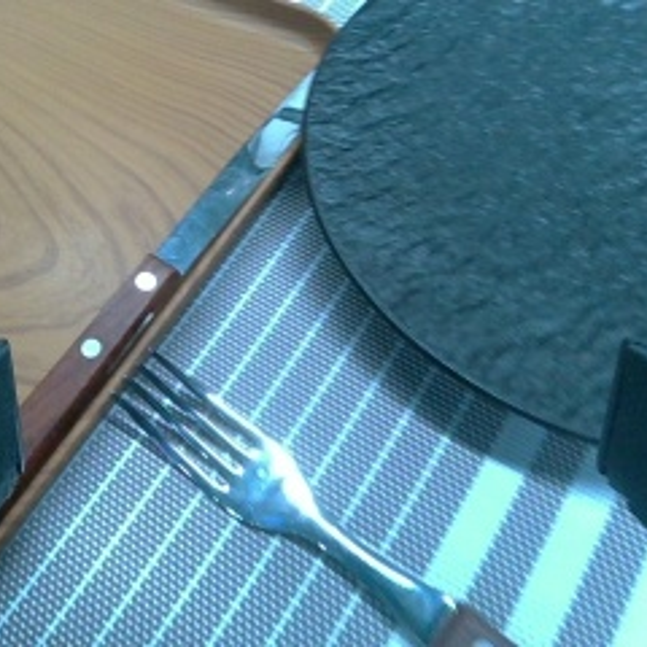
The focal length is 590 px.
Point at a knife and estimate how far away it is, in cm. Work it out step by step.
Position in the image: (76, 378)
Endpoints: (130, 275), (166, 304)
Size in the image = sqrt((166 - 130)**2 + (304 - 275)**2) = 46 px
True size ~ 1.5 cm
Depth = focal length * true size / size in the image = 590 * 1.5 / 46 = 19.2 cm
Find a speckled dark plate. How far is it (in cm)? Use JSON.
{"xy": [564, 149], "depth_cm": 19.5}
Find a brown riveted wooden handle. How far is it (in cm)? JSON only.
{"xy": [465, 618], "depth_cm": 14.3}
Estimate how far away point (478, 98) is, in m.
0.206
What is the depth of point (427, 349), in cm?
15.8
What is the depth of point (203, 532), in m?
0.167
